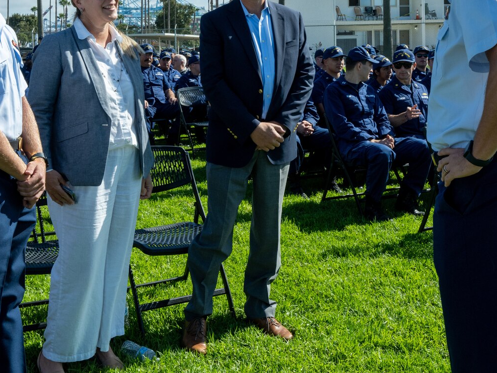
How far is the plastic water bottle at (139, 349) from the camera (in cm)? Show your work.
Edge pixels: (121, 345), (158, 359)
Actual size ≈ 21.4 cm
Size in pixels = sqrt((158 - 121)^2 + (359 - 345)^2) = 40 px
Focal length ≈ 620 px
Depth = focal length * actual size / size in pixels = 620 * 21.4 / 40 = 331.7 cm
